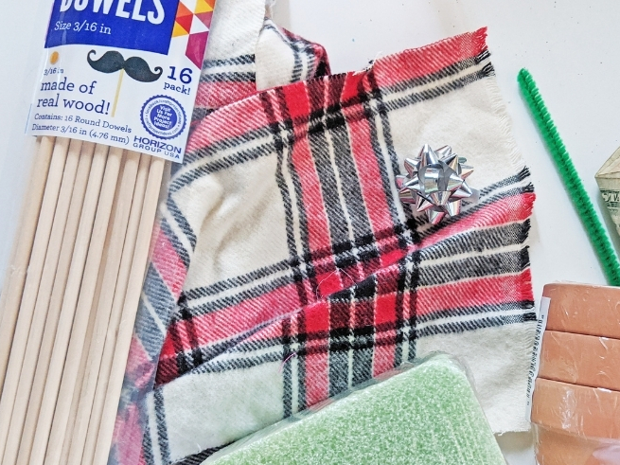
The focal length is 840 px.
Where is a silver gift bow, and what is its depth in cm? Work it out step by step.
Position in the image: (436, 184)
Edges: (398, 187), (477, 190)
Apparent size = sqrt((477 - 398)**2 + (190 - 187)**2) = 79 px
Physical size ~ 3.4 cm
Distance from the camera = focal length * physical size / apparent size = 840 * 3.4 / 79 = 36.2 cm
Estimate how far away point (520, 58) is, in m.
0.38
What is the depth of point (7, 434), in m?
0.32
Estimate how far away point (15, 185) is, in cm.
34.1
